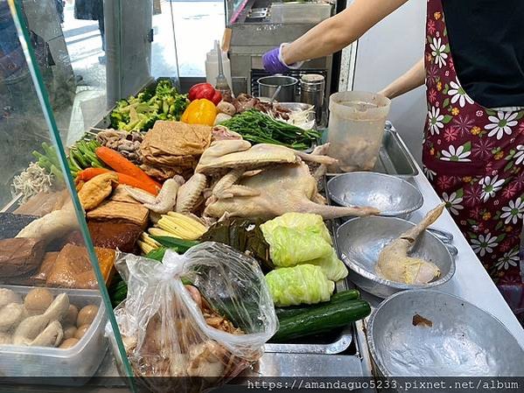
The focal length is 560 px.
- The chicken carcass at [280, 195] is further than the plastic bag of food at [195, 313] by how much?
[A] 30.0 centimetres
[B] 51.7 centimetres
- A
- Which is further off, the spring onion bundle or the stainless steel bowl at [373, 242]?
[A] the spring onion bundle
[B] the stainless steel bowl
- A
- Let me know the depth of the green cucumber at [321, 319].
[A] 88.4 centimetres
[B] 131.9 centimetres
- A
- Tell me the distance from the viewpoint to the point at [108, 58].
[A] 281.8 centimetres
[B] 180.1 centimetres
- B
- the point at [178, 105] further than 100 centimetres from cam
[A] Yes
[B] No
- A
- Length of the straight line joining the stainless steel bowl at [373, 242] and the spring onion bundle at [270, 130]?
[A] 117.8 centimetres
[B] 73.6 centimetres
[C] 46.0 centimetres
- C
